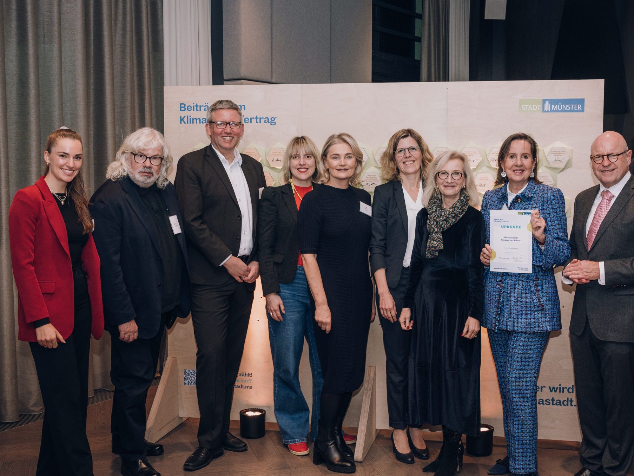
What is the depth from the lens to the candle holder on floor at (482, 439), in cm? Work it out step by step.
Edges: (481, 423), (481, 456)
Physical size across the view ≈ 18.0 cm
Size in the image = 456 − 423 = 33 px
Focal length ≈ 630 px
Depth = focal length × physical size ÷ size in the image = 630 × 18.0 ÷ 33 = 343.6 cm
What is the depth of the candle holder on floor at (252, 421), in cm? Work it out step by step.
Edges: (252, 407), (252, 438)
Physical size across the view ≈ 18.6 cm
Size in the image = 438 − 407 = 31 px
Depth = focal length × physical size ÷ size in the image = 630 × 18.6 ÷ 31 = 378.0 cm
